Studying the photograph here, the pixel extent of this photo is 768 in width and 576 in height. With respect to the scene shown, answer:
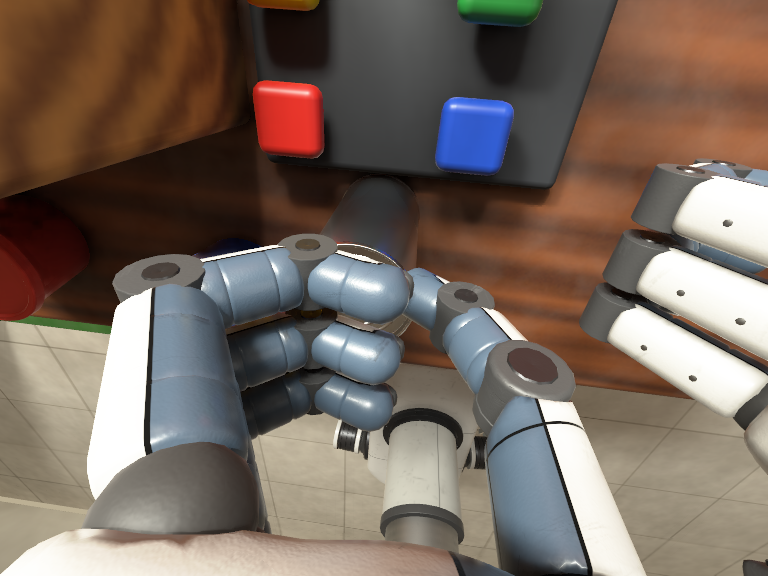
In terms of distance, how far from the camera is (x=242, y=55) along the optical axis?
0.756ft

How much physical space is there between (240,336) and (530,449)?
75 mm

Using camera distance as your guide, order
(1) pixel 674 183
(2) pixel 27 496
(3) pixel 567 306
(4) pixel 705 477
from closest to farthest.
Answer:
(1) pixel 674 183 < (3) pixel 567 306 < (4) pixel 705 477 < (2) pixel 27 496

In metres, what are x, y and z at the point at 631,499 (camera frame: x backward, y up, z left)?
(-1.874, -1.171, -1.371)

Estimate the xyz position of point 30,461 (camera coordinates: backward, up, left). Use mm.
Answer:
(-2391, -1226, 2498)

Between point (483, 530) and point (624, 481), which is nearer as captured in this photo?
point (624, 481)

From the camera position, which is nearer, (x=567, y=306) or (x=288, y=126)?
(x=288, y=126)

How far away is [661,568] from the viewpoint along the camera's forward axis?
2.275 m

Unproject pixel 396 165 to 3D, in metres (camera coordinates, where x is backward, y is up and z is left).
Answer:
(-0.251, 0.091, -0.009)

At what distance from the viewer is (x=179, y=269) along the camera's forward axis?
7.5 centimetres

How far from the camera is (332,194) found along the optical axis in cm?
28.3

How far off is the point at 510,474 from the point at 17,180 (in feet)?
0.542

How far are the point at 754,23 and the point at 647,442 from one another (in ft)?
6.420

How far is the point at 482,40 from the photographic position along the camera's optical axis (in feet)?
0.675

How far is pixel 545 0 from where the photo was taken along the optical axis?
193mm

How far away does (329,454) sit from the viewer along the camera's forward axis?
1.945 m

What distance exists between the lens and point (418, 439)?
741 mm

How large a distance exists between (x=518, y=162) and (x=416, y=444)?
652 mm

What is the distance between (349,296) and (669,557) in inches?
129.63

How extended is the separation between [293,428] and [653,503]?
2.030 metres

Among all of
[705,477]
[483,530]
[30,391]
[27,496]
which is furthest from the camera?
[27,496]

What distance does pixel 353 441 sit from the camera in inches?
39.09

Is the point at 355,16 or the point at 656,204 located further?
the point at 355,16
